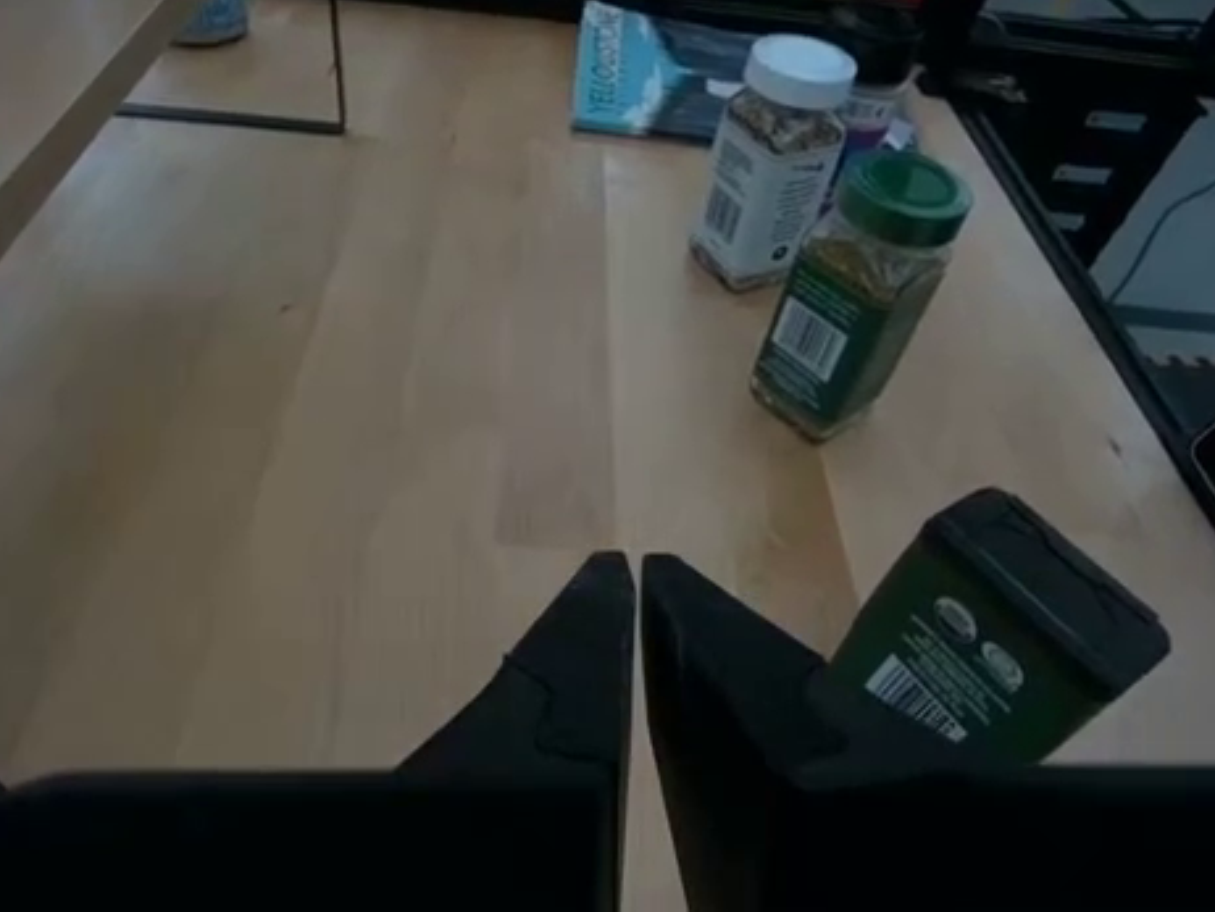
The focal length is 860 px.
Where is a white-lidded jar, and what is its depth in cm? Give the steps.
Position in the image: (779, 137)
Edges: (727, 285), (816, 40)
Size in pixels = √((816 - 727)² + (285 - 40)²) = 261 px
Real size ≈ 11.1 cm
Distance = focal length · real size / size in pixels = 860 · 11.1 / 261 = 36.6 cm
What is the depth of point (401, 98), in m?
0.518
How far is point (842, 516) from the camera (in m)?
0.327
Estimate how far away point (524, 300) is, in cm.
39.6
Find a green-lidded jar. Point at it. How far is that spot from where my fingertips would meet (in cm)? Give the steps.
Where the fingertips would meet: pixel (640, 595), depth ≈ 11.0 cm
Green-lidded jar: pixel (866, 272), depth ≈ 29.7 cm
Ahead = object depth - fingertip depth = 29.7 - 11.0 = 18.7 cm
Right of the fingertips ≈ 9.6 cm
Down from the fingertips ≈ -8.0 cm
Distance = √(ahead² + right² + down²) = √(18.7² + 9.6² + (-8.0)²) = 22.5 cm
